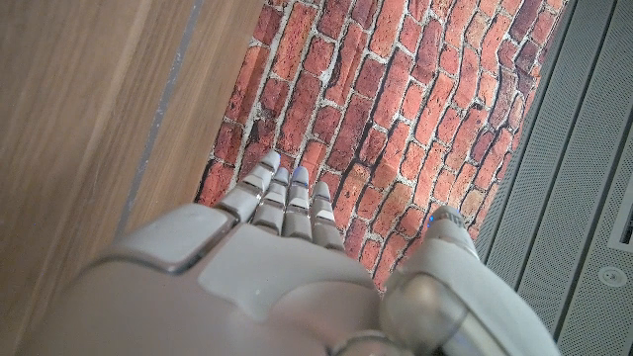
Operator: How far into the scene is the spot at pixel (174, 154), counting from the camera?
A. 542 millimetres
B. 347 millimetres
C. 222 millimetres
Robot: B.
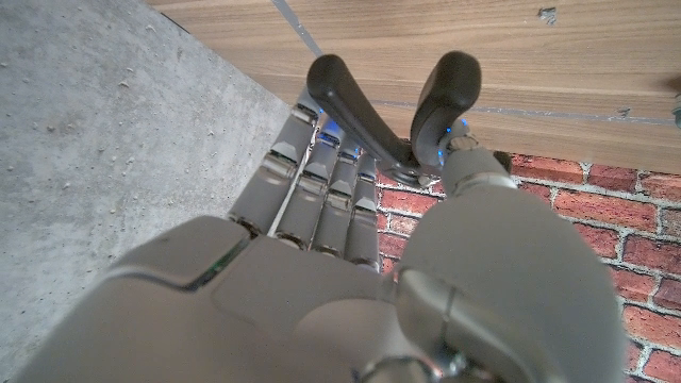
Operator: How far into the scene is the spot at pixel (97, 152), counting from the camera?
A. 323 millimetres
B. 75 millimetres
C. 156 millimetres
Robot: A.
